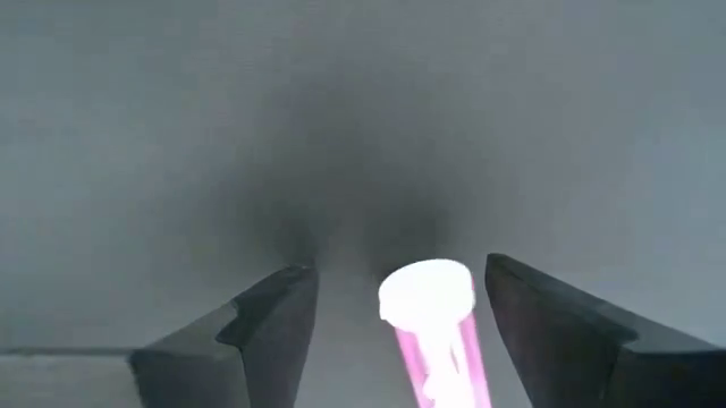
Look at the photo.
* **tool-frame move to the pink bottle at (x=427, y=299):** Right 0.7 cm, down 0.4 cm, back 0.9 cm
